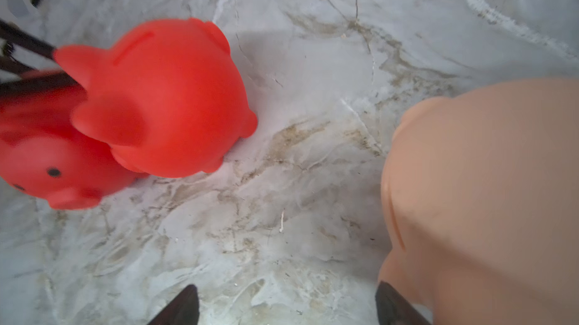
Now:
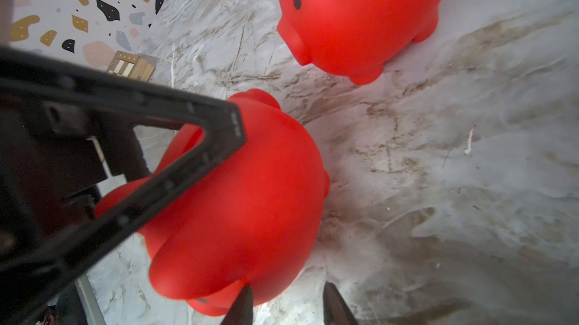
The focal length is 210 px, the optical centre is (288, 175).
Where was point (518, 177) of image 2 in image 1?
[307, 248]
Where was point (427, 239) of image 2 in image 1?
[261, 306]
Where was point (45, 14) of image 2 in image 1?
out of view
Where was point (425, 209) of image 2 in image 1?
[258, 280]
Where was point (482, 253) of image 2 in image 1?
[291, 310]
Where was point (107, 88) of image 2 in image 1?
moved
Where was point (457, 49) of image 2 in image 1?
[272, 145]
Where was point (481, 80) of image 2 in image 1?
[286, 171]
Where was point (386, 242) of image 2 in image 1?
[236, 313]
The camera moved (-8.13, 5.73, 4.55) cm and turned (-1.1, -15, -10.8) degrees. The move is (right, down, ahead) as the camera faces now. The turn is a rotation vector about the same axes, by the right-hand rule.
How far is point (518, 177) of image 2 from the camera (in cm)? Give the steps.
In image 1: (307, 248)
Lens distortion: small
Corrected for the turn = (307, 248) rotated by (1.1, 15, 10.8) degrees = (350, 255)
Shift in x = 350 - 518 = -168 px
Pixels from centre = 350 - 288 = 62 px
Depth = (focal length * move right - pixels from centre * move ahead) / shift = (210 * (-8.13) - 62 * 4.55) / (-168) = (-1707.3 - 282.1) / (-168) = -1989.4 / (-168) = 11.8 cm
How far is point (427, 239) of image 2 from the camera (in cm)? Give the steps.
In image 1: (261, 306)
Lens distortion: small, but non-square pixels can throw off triangulation
Depth by eye ~ 13.0 cm
